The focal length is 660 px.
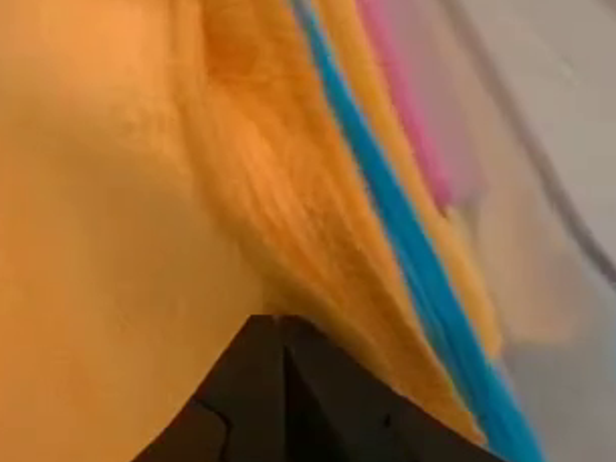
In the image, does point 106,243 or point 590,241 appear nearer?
point 106,243

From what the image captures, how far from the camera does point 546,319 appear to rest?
187mm

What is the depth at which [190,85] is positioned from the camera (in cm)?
14.5

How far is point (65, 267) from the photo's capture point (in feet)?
0.473

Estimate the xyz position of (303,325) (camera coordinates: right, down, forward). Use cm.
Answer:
(-0.1, 1.5, 10.2)

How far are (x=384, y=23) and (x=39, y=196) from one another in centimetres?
12.0

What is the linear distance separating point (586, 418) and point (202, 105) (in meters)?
0.129

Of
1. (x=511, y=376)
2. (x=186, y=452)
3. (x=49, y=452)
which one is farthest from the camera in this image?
(x=511, y=376)

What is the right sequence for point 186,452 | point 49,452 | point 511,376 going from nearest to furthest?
point 186,452 < point 49,452 < point 511,376

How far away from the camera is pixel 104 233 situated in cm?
14.5

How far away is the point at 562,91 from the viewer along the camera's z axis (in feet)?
0.643

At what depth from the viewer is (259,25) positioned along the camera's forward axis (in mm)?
151

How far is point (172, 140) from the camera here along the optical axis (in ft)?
0.471

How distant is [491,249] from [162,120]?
10.1cm

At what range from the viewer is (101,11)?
0.146 meters

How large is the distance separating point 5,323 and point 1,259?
0.015m

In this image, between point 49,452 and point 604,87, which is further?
point 604,87

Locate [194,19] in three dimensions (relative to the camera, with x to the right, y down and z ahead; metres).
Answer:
(-0.026, -0.049, 0.148)

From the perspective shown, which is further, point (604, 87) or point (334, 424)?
point (604, 87)

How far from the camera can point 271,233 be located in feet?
0.461

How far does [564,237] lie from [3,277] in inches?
5.81

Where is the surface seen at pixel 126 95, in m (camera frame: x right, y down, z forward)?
(-0.041, -0.031, 0.143)
